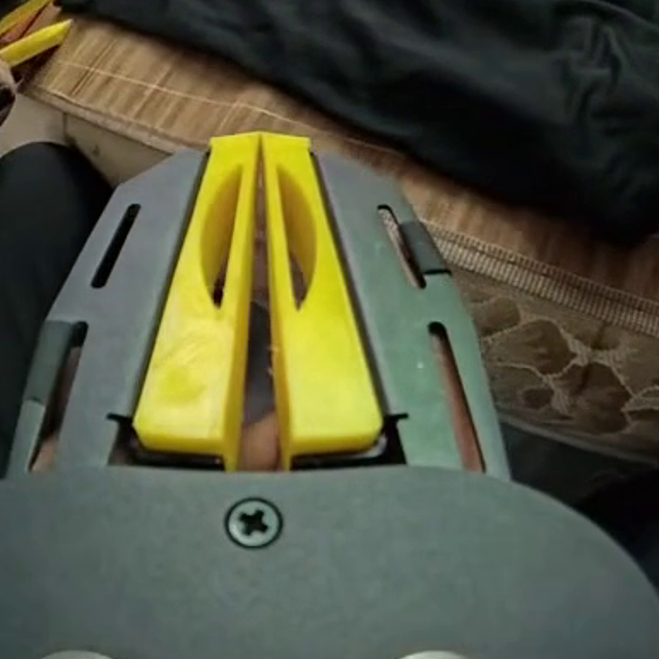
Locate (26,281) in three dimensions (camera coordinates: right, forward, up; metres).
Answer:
(-0.226, 0.317, 0.023)

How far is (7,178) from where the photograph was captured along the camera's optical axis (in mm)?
338

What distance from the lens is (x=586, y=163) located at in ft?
0.615

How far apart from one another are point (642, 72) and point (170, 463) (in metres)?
0.269

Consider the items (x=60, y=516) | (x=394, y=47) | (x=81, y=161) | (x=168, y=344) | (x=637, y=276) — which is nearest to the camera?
(x=60, y=516)

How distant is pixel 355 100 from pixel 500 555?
0.835 ft

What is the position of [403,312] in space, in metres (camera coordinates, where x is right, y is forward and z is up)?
(0.012, 0.080, 0.003)

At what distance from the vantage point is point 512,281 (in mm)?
220

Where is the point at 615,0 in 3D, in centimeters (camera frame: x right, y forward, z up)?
(18.9, 22.2, 18.4)

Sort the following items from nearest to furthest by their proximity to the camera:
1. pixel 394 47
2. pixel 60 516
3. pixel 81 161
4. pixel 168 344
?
pixel 60 516
pixel 168 344
pixel 394 47
pixel 81 161

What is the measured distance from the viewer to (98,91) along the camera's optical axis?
344 millimetres

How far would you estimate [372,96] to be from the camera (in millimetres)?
248

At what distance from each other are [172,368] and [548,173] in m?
0.194

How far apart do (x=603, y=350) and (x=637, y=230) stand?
0.216 ft

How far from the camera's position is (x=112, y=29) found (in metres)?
0.364

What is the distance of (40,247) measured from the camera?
331 mm

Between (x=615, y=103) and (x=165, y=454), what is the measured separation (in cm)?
22.2

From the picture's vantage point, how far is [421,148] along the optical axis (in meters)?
0.235

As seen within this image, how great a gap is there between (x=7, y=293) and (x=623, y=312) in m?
0.385

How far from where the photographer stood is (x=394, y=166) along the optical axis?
0.246 metres

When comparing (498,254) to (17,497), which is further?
(498,254)

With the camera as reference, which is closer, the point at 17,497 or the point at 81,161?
the point at 17,497

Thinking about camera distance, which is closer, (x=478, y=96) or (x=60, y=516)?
(x=60, y=516)
